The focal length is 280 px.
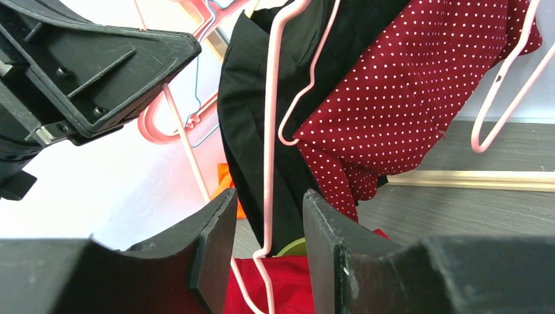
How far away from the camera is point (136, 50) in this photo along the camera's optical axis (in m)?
0.169

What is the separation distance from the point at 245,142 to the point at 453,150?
0.475 m

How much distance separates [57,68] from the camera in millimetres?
169

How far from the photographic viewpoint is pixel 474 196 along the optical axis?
50.9cm

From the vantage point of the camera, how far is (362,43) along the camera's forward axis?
346 mm

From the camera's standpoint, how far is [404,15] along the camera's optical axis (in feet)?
1.116

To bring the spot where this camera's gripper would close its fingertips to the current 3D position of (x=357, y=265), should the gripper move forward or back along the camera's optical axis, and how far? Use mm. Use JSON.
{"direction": "back", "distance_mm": 96}

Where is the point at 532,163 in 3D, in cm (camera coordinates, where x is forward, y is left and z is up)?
(49.4, -45.6, -0.5)

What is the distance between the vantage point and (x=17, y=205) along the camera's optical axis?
63.2cm

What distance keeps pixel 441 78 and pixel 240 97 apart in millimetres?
277

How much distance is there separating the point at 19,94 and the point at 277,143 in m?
0.256

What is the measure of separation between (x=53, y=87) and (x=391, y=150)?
35.7 cm

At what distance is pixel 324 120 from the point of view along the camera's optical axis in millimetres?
336

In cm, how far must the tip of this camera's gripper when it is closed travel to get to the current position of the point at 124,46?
12.4

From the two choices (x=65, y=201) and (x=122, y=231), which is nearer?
(x=65, y=201)

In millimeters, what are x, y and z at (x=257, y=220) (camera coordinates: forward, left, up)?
(433, 25, -92)

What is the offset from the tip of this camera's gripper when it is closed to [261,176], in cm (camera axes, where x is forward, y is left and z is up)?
(24.0, 1.4, -0.4)

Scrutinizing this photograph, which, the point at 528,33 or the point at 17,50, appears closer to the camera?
the point at 17,50

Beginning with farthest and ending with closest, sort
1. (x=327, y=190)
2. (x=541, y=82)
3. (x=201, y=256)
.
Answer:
1. (x=541, y=82)
2. (x=327, y=190)
3. (x=201, y=256)

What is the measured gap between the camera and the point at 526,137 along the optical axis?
0.528m

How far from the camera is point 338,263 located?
67mm

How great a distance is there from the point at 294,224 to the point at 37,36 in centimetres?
36.5

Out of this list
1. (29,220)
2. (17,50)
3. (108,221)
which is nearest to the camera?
(17,50)

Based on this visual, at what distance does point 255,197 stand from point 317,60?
0.689 feet

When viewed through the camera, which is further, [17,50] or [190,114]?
[190,114]

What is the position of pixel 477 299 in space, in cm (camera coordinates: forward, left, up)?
(3.0, -2.2, -1.5)

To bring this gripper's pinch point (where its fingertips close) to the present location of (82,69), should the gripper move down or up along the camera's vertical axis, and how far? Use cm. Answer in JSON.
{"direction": "up", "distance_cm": 7.4}
